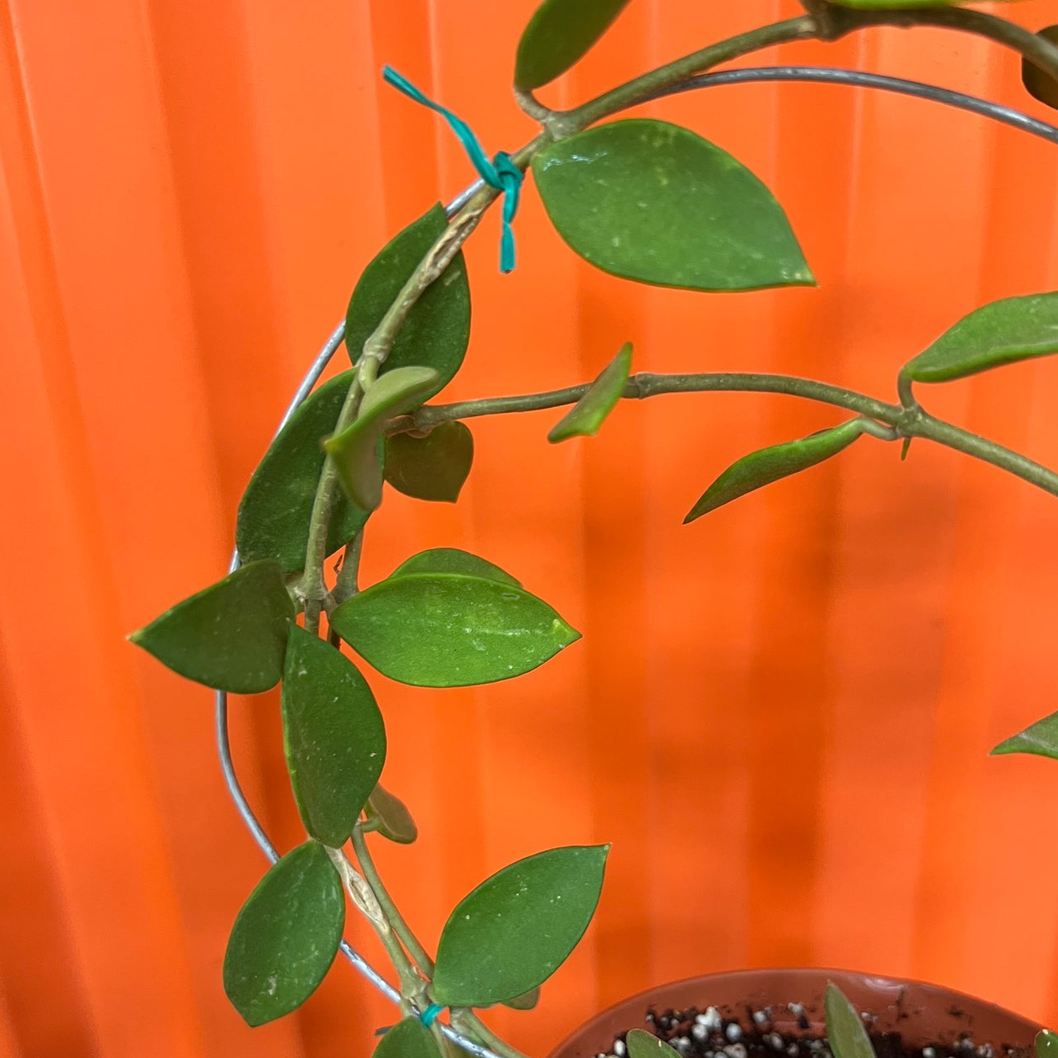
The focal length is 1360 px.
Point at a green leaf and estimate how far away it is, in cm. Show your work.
Pixel: (666, 210)
Edge pixels: (535, 159), (814, 280)
Apparent size = √((814 − 535)² + (280 − 159)²) = 304 px
Actual size ≈ 4.3 cm
Depth = focal length × actual size / apparent size = 1360 × 4.3 / 304 = 19.2 cm
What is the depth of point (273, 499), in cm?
23.8
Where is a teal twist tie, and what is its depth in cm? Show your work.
Pixel: (481, 163)
Edge pixels: (391, 66), (514, 268)
Apparent size = √((514 − 391)² + (268 − 66)²) = 237 px
Actual size ≈ 3.7 cm
Depth = focal length × actual size / apparent size = 1360 × 3.7 / 237 = 21.2 cm
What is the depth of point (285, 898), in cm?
24.9
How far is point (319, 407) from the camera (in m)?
0.230
